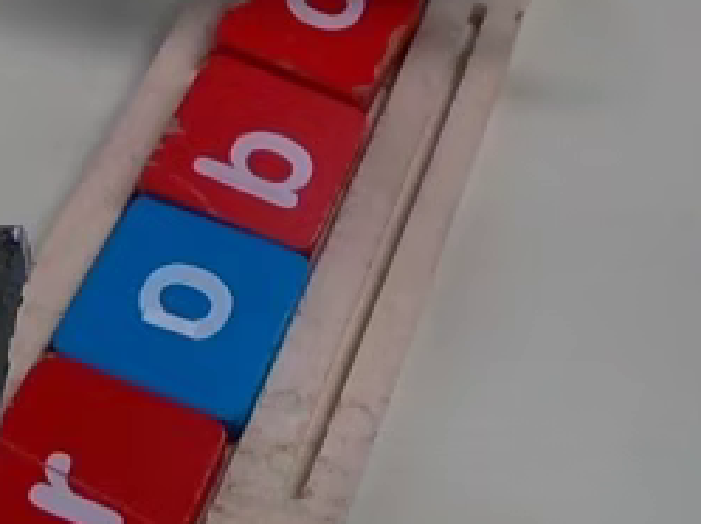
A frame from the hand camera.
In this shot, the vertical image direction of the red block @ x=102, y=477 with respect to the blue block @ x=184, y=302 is down.
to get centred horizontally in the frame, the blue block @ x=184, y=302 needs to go right.
